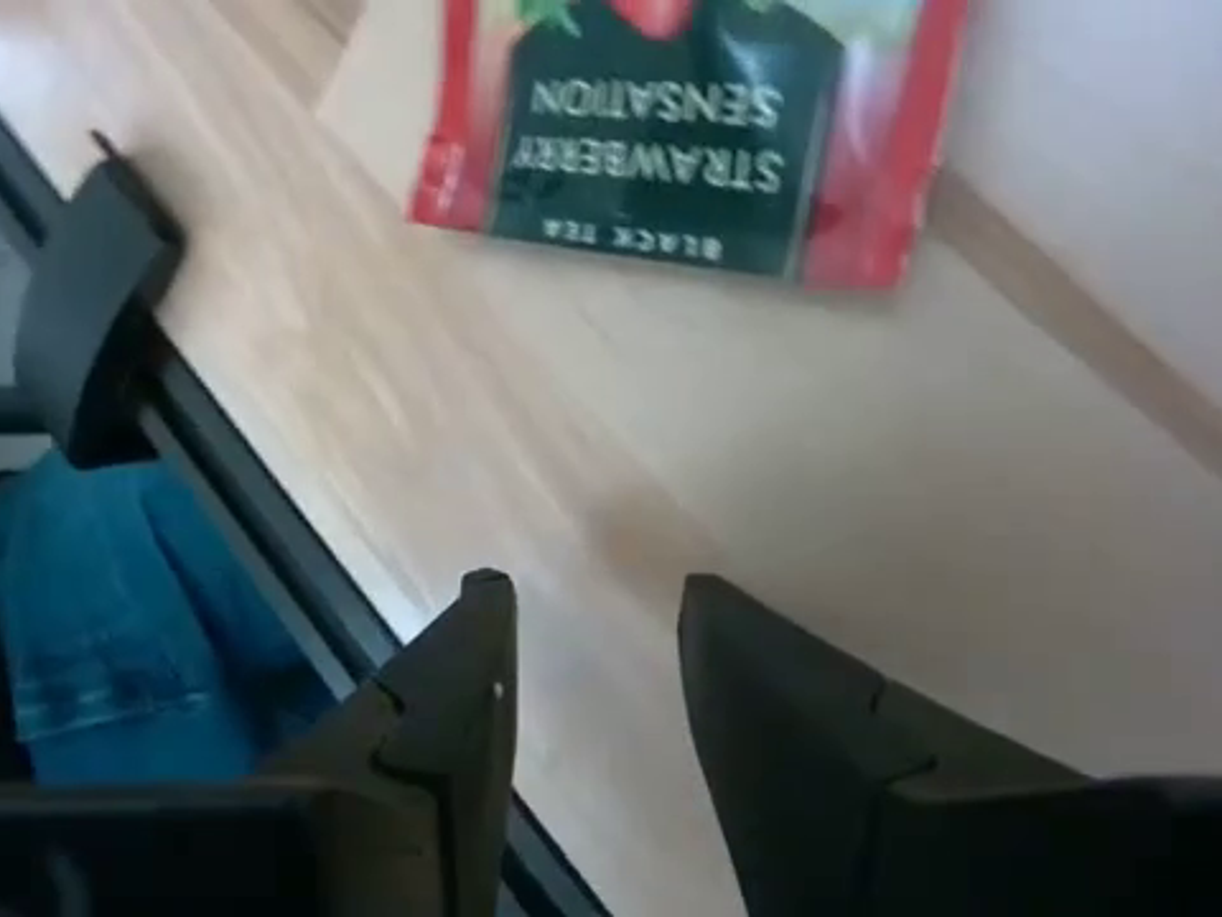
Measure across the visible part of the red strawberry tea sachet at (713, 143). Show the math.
Actual size ~ 5.7 cm
Endpoints: (428, 143), (938, 143)
Size in the image = 938 - 428 = 510 px
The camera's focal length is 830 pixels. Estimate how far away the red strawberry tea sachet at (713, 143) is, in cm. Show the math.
Distance = focal length * actual size / size in the image = 830 * 5.7 / 510 = 9.3 cm
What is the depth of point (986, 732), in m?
0.064
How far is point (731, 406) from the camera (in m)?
0.090
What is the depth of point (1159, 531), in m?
0.072
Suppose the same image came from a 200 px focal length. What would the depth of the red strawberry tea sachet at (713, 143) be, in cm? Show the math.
Distance = focal length * actual size / size in the image = 200 * 5.7 / 510 = 2.2 cm
